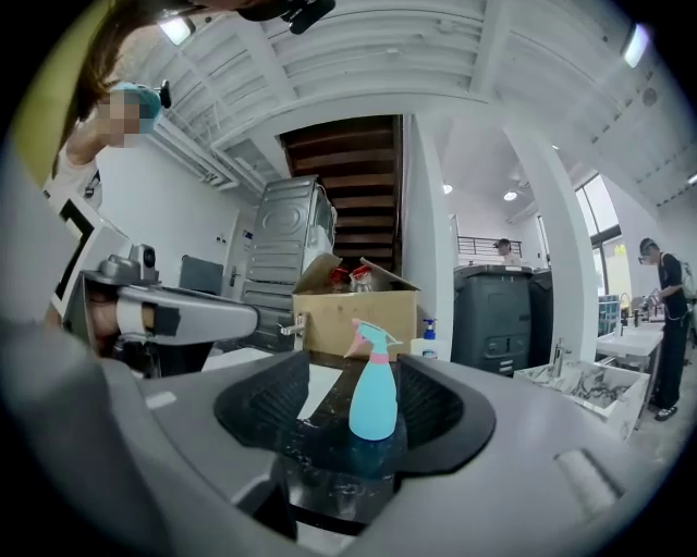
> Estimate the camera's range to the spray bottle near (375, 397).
The depth is 9.1 in.
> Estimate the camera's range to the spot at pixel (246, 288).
The depth is 42.4 in.
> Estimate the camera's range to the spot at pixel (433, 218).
The depth is 33.8 in.
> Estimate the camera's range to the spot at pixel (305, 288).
The depth is 33.3 in.
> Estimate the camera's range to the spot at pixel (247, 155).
The depth is 65.3 in.
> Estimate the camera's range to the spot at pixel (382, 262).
The depth is 107.2 in.
